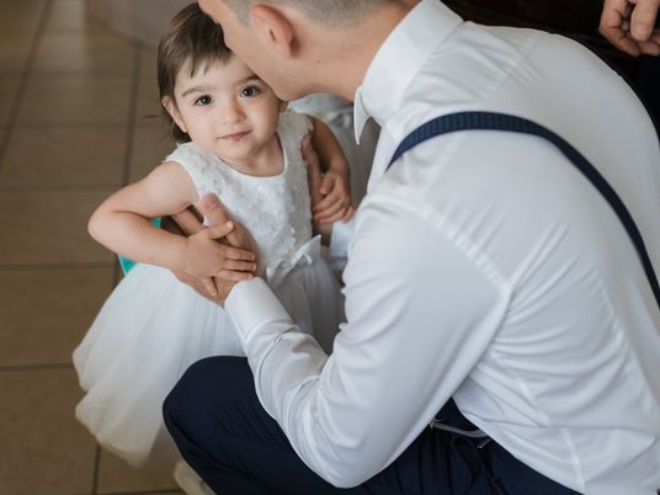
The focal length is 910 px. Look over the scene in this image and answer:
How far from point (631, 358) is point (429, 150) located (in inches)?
13.3

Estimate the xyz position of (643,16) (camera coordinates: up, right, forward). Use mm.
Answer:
(369, 500, 1460)

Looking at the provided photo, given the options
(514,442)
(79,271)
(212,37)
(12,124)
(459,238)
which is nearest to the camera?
(459,238)

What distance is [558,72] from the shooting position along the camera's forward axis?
1092 millimetres

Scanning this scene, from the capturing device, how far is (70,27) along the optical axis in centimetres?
377

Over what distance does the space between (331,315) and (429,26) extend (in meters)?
0.76

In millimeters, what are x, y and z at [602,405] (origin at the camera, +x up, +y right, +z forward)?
(-185, 320, 1079)

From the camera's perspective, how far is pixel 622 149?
3.57 feet

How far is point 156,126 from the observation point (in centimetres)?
310

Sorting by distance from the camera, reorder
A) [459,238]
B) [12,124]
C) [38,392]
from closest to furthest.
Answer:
1. [459,238]
2. [38,392]
3. [12,124]

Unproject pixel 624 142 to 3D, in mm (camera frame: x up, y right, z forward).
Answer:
(126, 352, 1095)

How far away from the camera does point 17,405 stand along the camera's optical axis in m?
2.02

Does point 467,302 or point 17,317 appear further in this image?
point 17,317

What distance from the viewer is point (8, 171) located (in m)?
2.83

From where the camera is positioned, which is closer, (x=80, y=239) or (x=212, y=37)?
(x=212, y=37)

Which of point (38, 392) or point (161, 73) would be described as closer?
point (161, 73)

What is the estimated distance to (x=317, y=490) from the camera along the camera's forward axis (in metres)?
1.32

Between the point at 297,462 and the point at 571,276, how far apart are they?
53cm

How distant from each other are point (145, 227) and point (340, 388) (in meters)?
0.57

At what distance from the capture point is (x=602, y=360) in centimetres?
104

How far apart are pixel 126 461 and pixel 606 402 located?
1128mm

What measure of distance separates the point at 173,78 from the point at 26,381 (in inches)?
37.2

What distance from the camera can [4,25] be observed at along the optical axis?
3.75 meters
